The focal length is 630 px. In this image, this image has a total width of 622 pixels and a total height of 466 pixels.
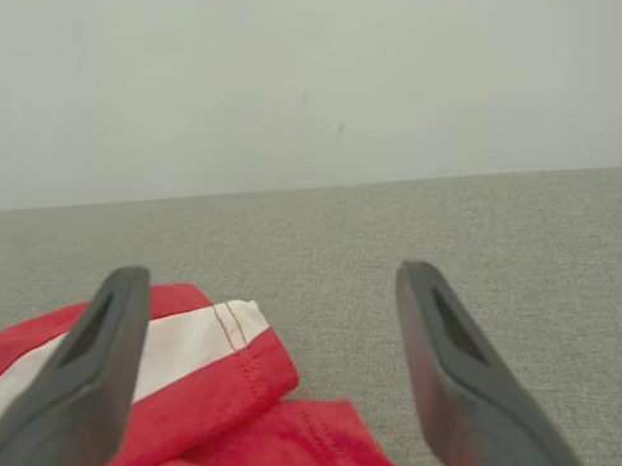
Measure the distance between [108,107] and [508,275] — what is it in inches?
20.32

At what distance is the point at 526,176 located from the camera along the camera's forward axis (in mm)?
458

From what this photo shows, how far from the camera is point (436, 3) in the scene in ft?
1.895

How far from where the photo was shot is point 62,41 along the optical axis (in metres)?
0.668

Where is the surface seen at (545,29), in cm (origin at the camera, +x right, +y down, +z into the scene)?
(21.0, -18.2, 56.8)

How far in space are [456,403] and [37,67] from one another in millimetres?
715

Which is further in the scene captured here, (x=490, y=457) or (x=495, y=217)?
(x=495, y=217)

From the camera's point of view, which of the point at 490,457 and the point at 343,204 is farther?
the point at 343,204

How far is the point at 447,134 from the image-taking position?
2.050 feet

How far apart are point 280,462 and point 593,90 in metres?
0.502

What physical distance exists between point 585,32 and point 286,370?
0.473 m

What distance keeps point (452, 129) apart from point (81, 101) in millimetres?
404

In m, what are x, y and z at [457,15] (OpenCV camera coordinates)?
(0.134, -0.198, 0.579)

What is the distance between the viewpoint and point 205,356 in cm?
23.3

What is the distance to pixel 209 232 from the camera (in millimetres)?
433

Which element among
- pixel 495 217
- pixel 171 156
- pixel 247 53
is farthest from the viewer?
pixel 171 156

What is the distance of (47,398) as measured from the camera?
0.080 meters

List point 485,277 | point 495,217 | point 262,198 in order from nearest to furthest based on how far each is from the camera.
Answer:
1. point 485,277
2. point 495,217
3. point 262,198

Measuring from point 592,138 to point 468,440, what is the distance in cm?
58.7

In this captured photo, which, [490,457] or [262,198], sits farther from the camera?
[262,198]

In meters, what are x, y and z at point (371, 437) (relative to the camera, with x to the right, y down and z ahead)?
(0.022, 0.073, 0.218)

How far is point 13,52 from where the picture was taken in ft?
2.250

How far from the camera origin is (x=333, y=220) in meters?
0.418
